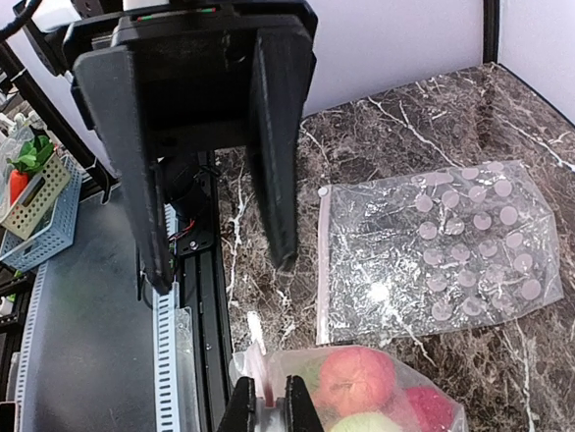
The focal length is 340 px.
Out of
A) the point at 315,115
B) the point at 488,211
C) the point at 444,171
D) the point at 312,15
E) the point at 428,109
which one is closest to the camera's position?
the point at 312,15

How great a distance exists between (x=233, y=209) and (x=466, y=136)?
43.9 cm

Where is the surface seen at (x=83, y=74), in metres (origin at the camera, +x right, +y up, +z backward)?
(-0.063, 0.045, -0.085)

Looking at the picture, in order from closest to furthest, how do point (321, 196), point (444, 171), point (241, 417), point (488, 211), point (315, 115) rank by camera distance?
point (241, 417)
point (488, 211)
point (444, 171)
point (321, 196)
point (315, 115)

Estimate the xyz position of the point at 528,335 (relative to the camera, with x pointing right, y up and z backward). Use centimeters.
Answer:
(29.7, -14.3, -32.2)

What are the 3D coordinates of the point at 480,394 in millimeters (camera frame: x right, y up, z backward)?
(222, -200, -303)

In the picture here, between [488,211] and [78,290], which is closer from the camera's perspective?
[488,211]

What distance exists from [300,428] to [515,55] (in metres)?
0.855

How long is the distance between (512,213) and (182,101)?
451 mm

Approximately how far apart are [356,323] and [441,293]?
0.378 feet

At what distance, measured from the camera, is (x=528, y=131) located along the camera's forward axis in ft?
1.649

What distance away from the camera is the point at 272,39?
0.101 meters

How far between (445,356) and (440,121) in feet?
1.400

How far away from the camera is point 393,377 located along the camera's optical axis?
246 mm

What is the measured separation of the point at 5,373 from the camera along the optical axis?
486 mm

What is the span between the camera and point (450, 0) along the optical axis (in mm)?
576

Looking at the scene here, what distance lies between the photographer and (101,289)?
1.815 ft

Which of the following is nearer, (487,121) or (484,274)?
(484,274)

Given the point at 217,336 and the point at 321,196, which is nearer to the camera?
the point at 217,336

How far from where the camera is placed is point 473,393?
1.008 ft

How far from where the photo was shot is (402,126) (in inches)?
23.39

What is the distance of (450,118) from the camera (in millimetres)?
575

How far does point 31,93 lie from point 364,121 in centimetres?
68.5
